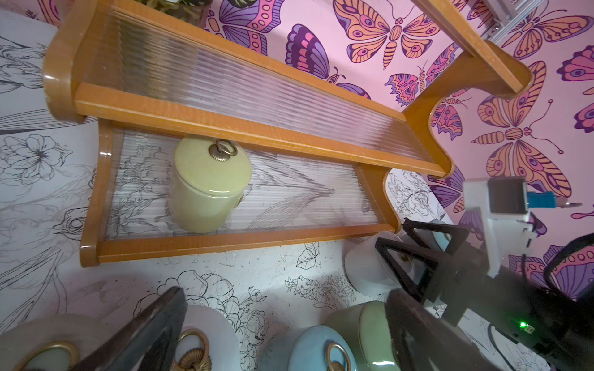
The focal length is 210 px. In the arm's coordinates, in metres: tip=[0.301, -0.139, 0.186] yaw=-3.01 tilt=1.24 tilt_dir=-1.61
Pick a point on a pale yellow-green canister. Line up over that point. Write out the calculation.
Pale yellow-green canister: pixel (213, 165)
Where the gripper would land: (228, 332)
Gap right in the image ≈ -0.048 m
Gap up in the image ≈ 0.120 m
Image right, in the arm's axes = (cos(yaw), sin(yaw)) = (cos(-3.01), sin(-3.01)) = (-0.991, -0.131)
Image up, in the arm's axes = (-sin(yaw), cos(yaw)) = (0.131, -0.991)
Move = gap right × image right + gap up × image up = -0.048 × (-0.991, -0.131) + 0.120 × (0.131, -0.991) = (0.063, -0.113) m
Target = tip + move = (0.301, -0.139) + (0.063, -0.113) = (0.364, -0.252) m
Length of the move = √(0.063² + (-0.113)²) = 0.129 m
Lined up before moving (within 0.02 m)? 0.129 ≥ 0.02, so no
